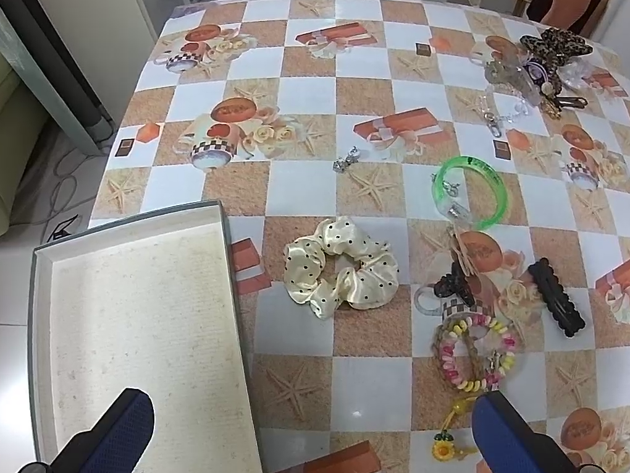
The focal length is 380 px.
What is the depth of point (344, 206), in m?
0.354
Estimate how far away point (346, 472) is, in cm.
28.2
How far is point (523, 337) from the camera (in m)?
0.308
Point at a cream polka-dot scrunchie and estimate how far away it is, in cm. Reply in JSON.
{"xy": [366, 287], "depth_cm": 30.3}
